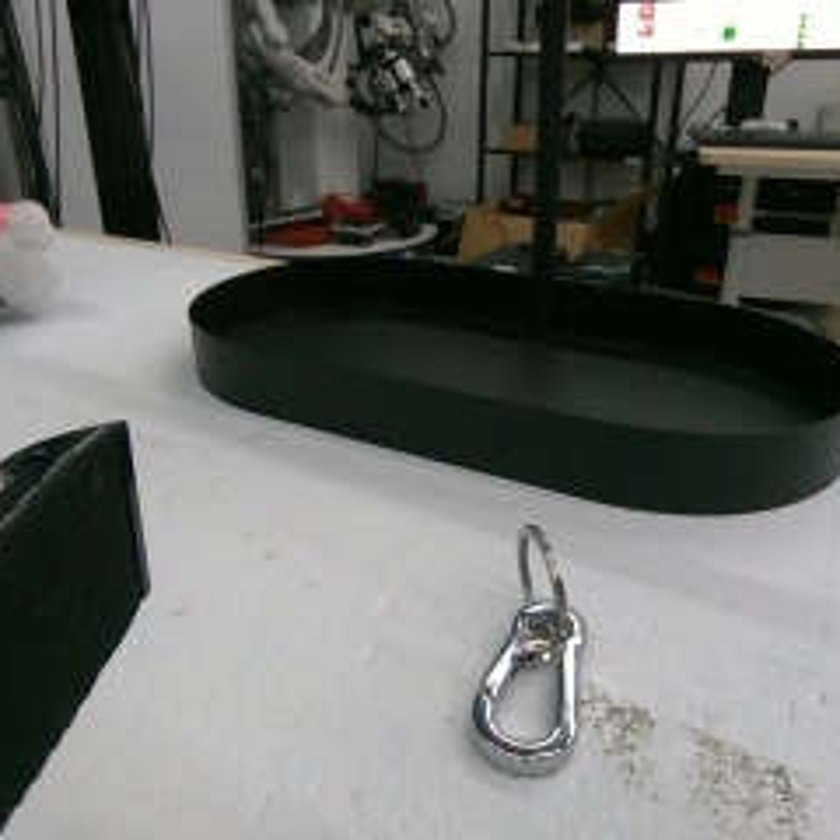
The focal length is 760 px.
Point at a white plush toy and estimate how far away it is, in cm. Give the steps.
Pixel: (5, 232)
Edges: (4, 203), (10, 304)
Apparent span = sqrt((10 - 4)^2 + (304 - 203)^2) = 101 px
True span: about 5.4 cm
Depth = focal length * true span / apparent span = 760 * 5.4 / 101 = 40.6 cm
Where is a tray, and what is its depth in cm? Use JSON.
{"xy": [670, 407], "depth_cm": 32.2}
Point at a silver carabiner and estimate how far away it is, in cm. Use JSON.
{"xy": [547, 638], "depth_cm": 19.3}
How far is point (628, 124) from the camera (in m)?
2.863
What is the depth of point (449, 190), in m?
3.530
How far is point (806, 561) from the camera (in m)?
0.224
